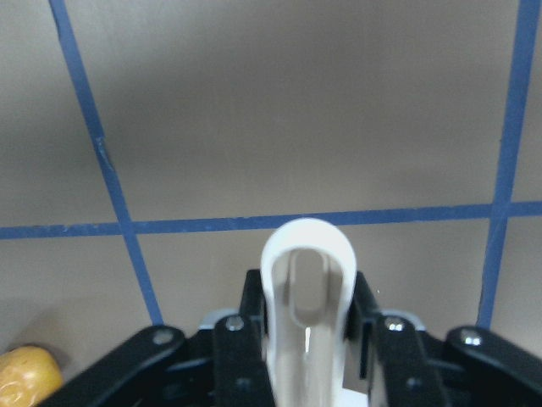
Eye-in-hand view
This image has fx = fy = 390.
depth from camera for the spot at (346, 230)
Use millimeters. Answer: around 254 millimeters
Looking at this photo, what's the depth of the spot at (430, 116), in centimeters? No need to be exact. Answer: around 22 centimeters
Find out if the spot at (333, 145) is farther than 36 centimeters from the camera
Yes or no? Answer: no
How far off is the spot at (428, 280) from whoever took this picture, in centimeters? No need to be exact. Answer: around 26 centimeters
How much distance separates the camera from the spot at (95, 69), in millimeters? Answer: around 231 millimeters
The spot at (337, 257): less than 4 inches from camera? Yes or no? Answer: no
